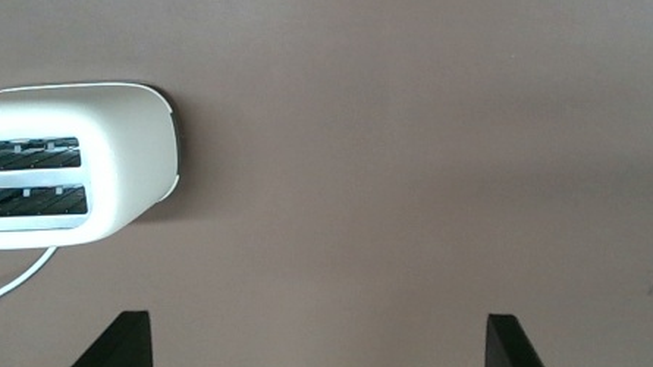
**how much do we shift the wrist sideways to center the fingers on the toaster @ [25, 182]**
left by 285 mm

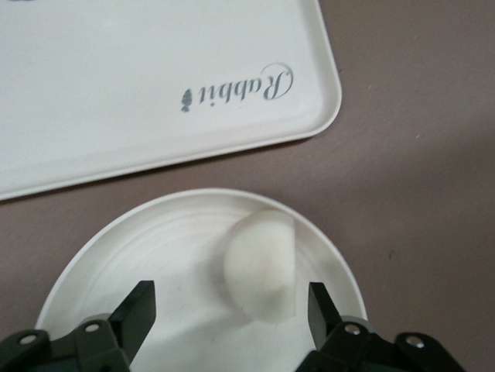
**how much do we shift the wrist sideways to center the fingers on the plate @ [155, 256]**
left by 51 mm

